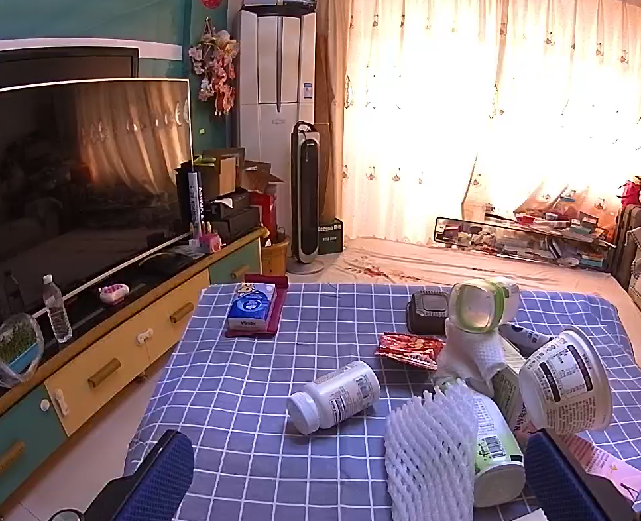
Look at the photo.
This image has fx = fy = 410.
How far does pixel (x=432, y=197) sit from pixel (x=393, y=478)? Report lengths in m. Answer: ~2.7 m
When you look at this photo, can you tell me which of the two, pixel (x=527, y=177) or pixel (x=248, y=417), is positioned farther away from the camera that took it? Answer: pixel (x=527, y=177)
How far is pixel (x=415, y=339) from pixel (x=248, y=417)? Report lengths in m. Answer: ~0.2 m
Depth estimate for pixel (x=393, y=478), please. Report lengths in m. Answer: ~0.3 m
